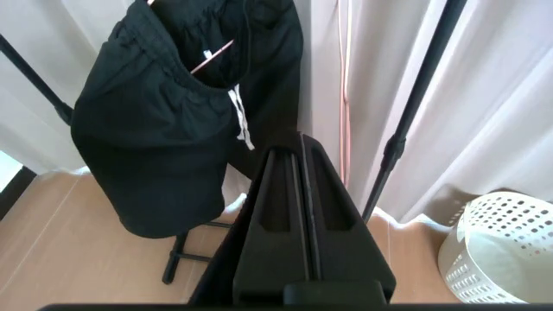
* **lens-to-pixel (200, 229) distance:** 54.6 inches
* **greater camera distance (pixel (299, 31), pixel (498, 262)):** pixel (498, 262)
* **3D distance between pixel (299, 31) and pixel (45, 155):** 63.6 inches
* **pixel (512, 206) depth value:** 41.4 inches
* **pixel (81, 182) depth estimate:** 63.9 inches
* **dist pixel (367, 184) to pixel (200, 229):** 32.4 inches
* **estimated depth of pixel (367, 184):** 41.2 inches
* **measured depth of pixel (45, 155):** 59.5 inches
